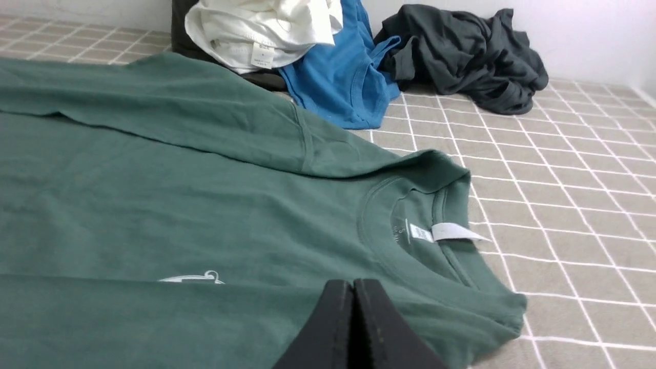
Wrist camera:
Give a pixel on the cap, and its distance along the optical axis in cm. Not in the image.
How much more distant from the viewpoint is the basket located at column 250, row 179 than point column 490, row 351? No basket in this image.
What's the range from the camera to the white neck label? Roughly 38.7 cm.
